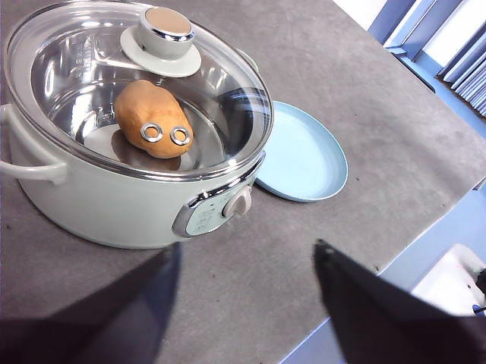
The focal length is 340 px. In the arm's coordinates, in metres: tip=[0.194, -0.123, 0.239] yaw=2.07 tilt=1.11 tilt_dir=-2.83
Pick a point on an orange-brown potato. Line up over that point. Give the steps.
Orange-brown potato: pixel (153, 117)
Where the gripper would land: below the picture
Gap right in the picture ≈ -0.056 m
Gap up in the picture ≈ 0.219 m
Picture right, in the arm's axes = (cos(yaw), sin(yaw)) = (cos(2.07), sin(2.07)) = (-0.479, 0.878)
Picture up, in the arm's axes = (-sin(yaw), cos(yaw)) = (-0.878, -0.479)
Move = gap right × picture right + gap up × picture up = -0.056 × (-0.479, 0.878) + 0.219 × (-0.878, -0.479) = (-0.165, -0.154) m
Goal = tip + move = (0.194, -0.123) + (-0.165, -0.154) = (0.029, -0.277) m
Distance to move = √((-0.165)² + (-0.154)²) = 0.226 m
Lined up to begin with (within 0.02 m)? 0.226 ≥ 0.02, so no
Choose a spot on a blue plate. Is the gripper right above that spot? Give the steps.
Blue plate: pixel (304, 155)
Where the gripper would land: below the picture
Gap right in the picture ≈ 0.180 m
Gap up in the picture ≈ 0.332 m
Picture right, in the arm's axes = (cos(yaw), sin(yaw)) = (cos(2.07), sin(2.07)) = (-0.479, 0.878)
Picture up, in the arm's axes = (-sin(yaw), cos(yaw)) = (-0.878, -0.479)
Move = gap right × picture right + gap up × picture up = 0.180 × (-0.479, 0.878) + 0.332 × (-0.878, -0.479) = (-0.378, -0.001) m
Goal = tip + move = (0.194, -0.123) + (-0.378, -0.001) = (-0.184, -0.124) m
Distance to move = √((-0.378)² + (-0.001)²) = 0.378 m
Lined up (within 0.02 m)? 0.378 ≥ 0.02, so no
